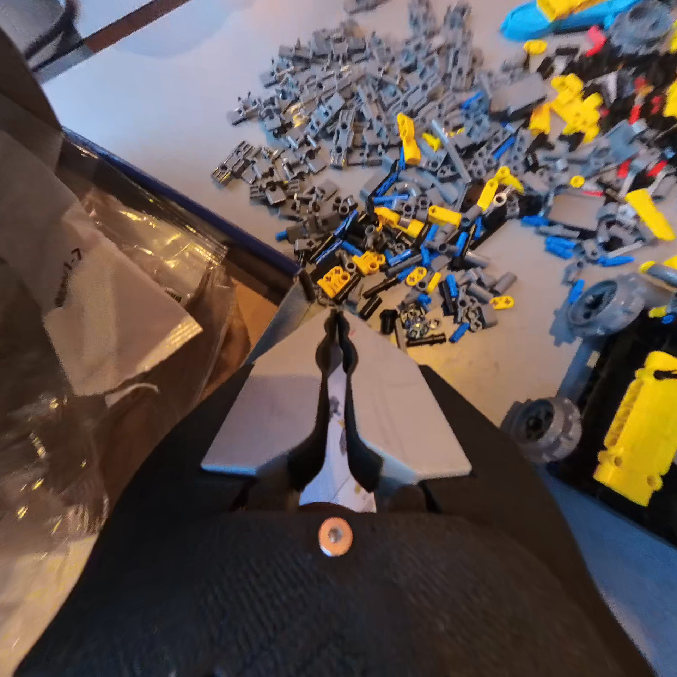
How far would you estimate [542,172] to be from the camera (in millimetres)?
196

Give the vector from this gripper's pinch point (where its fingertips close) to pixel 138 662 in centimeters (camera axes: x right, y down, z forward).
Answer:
(-2.6, 5.8, -11.5)

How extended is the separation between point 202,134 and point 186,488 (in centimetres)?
26.1

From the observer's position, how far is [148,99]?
0.229 m

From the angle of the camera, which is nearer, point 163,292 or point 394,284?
point 163,292

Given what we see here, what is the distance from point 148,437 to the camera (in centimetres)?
15.5

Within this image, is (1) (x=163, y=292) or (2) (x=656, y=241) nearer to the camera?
(1) (x=163, y=292)

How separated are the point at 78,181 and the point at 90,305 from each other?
0.217ft

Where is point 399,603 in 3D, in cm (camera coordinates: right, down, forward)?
(0.9, 4.0, 4.3)

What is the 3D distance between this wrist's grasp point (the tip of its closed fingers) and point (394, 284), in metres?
0.060

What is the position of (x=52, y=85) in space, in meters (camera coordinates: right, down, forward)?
(-0.238, -0.210, 0.236)

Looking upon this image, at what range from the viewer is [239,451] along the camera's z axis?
68 millimetres

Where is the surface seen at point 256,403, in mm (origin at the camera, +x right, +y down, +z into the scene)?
(-24, 18, 81)

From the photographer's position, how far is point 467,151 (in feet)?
0.676

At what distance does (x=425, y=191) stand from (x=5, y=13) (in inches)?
15.72

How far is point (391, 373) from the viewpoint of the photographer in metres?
0.092

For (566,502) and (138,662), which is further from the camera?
(566,502)

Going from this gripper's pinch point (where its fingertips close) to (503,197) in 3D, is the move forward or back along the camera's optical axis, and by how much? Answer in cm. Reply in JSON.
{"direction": "forward", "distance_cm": 3.6}

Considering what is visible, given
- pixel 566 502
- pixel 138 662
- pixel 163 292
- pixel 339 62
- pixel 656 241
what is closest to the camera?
pixel 138 662

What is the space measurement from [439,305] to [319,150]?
5.77 inches

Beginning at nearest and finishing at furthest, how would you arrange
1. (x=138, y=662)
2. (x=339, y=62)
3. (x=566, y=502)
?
(x=138, y=662), (x=566, y=502), (x=339, y=62)

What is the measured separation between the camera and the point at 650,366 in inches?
5.64

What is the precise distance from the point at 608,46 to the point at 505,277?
20.0 cm

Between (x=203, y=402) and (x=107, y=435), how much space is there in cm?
9.9

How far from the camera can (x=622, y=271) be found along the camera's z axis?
190 millimetres

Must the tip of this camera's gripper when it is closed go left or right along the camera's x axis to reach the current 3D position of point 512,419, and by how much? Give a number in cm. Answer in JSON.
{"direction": "right", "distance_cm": 10.9}

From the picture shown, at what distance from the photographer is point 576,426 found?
140 mm
